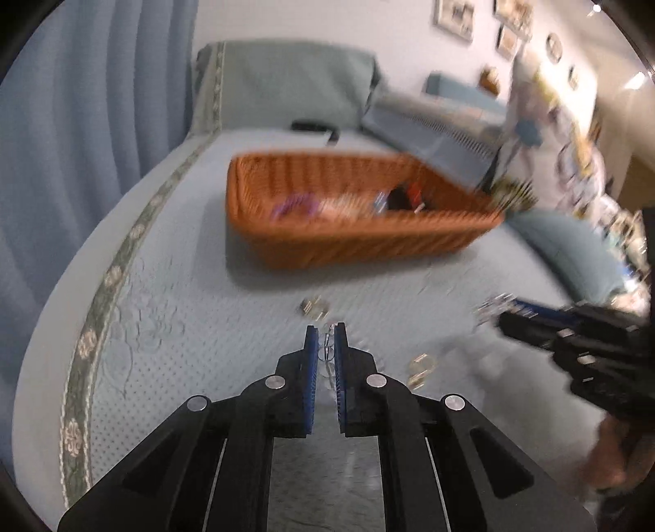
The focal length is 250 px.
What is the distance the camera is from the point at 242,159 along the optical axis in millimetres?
257

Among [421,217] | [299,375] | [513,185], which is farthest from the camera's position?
[513,185]

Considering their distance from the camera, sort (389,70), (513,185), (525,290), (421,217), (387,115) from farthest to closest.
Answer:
1. (389,70)
2. (387,115)
3. (513,185)
4. (525,290)
5. (421,217)

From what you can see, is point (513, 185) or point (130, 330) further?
point (513, 185)

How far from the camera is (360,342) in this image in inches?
6.81

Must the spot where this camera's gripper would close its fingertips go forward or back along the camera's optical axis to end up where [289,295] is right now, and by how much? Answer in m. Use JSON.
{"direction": "forward", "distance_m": 0.070}

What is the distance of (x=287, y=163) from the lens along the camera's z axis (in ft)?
0.975

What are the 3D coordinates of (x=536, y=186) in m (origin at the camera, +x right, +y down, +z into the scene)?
(0.423, -0.171, 0.356)

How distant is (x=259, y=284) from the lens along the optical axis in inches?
8.10

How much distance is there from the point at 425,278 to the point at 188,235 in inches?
10.07

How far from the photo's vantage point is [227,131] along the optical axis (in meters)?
0.829

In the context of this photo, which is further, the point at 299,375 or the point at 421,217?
the point at 421,217

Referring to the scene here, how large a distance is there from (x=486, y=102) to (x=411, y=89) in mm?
512

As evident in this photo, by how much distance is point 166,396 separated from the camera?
0.122m

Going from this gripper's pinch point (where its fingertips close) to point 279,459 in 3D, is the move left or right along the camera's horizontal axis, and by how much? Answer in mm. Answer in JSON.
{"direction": "left", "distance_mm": 26}

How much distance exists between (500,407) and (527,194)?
17.56 inches

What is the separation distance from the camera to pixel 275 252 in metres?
0.184

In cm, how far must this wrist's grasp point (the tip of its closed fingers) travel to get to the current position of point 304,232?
6.7

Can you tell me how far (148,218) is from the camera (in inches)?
10.93

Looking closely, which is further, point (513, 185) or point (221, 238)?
point (513, 185)

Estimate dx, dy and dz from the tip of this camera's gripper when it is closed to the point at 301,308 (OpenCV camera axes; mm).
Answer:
(-20, -6, 60)

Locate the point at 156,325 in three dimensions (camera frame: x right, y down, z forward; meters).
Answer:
(-0.134, 0.042, 0.161)

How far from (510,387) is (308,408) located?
0.176 meters

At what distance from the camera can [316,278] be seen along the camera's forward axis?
21.7cm

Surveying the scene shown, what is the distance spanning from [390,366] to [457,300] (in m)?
0.102

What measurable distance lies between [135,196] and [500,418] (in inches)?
23.11

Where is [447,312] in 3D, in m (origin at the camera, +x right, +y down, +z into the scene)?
(0.106, 0.037, 0.202)
